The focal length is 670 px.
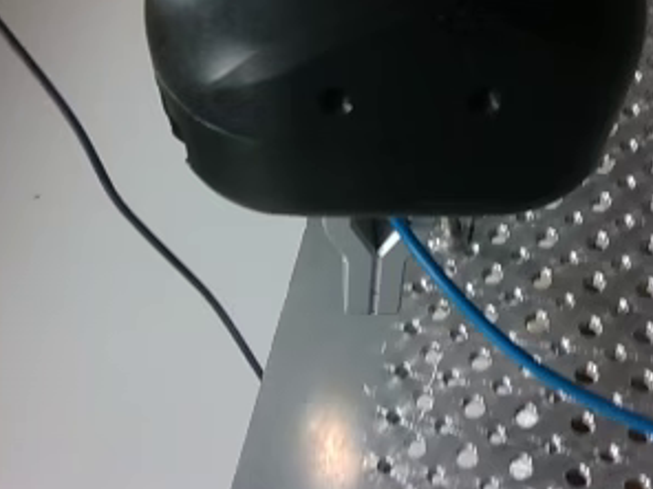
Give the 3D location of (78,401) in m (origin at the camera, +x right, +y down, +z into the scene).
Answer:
(-0.404, 0.257, 1.084)

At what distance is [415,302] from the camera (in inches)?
11.58

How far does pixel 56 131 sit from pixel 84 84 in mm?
115

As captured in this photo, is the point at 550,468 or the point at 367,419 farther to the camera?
the point at 367,419

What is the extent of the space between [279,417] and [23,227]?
45.98 inches

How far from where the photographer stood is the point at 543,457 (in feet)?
0.823

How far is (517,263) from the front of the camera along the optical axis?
29.0 cm

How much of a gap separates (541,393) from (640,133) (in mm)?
130

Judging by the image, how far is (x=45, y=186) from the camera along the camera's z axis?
1.337m

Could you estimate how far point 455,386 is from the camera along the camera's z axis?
272 mm

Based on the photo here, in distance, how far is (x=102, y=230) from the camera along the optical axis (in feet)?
4.082

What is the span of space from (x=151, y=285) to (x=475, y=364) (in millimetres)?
952

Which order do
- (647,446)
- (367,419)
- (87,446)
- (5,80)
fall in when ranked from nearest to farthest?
(647,446), (367,419), (87,446), (5,80)

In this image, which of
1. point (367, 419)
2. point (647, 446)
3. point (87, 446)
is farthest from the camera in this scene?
point (87, 446)

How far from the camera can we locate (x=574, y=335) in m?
0.269

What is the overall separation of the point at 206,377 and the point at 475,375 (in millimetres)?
826

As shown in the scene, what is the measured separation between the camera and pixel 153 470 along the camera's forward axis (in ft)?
3.270

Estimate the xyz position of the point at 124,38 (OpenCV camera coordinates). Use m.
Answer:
(-0.439, -0.448, 1.476)

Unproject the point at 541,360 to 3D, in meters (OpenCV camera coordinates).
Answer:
(0.086, 0.046, 0.268)

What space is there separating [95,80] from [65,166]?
205 mm

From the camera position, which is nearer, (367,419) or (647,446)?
(647,446)

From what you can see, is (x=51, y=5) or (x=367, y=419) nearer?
(x=367, y=419)

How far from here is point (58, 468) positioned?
3.401 feet
